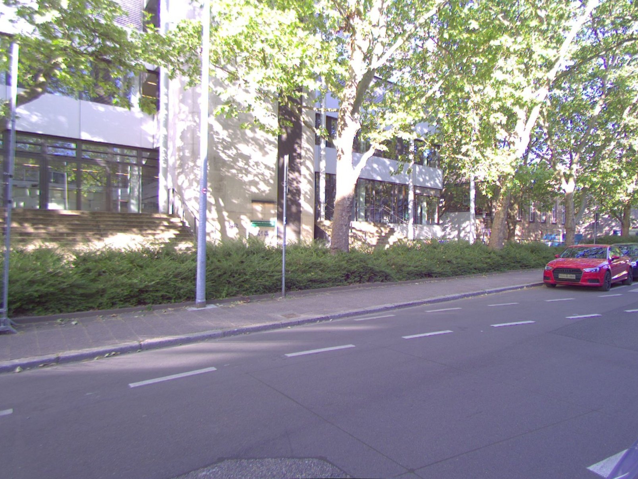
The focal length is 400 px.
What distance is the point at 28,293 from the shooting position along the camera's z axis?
21.9 ft

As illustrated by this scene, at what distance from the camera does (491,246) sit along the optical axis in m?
17.1

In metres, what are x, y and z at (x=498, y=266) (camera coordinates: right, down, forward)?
(7.21, 1.04, 15.56)

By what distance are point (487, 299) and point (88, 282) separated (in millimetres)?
9002

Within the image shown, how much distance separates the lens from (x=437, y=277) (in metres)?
13.1

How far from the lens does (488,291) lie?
1129cm

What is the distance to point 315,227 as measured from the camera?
21096 mm

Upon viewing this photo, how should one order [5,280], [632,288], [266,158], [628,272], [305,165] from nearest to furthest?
[5,280] < [632,288] < [628,272] < [266,158] < [305,165]

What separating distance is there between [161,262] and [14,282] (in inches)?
97.2

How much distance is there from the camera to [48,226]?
1304cm

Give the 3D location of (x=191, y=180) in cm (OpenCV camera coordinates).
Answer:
(-527, -236, 1676)

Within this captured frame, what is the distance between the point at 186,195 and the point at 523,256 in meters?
14.7

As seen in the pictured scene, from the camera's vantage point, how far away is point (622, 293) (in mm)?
10911

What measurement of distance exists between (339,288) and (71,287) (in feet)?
19.3

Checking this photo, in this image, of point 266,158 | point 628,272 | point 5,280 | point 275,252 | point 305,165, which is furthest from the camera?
point 305,165

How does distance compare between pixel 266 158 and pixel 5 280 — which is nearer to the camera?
pixel 5 280

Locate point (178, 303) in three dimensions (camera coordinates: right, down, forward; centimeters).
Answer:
(-279, 122, 805)

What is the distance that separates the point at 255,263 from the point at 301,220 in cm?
989

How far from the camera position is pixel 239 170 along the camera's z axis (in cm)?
1750

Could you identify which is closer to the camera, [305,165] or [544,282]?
[544,282]

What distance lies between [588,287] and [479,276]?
11.1 feet

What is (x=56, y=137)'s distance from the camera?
17786 millimetres
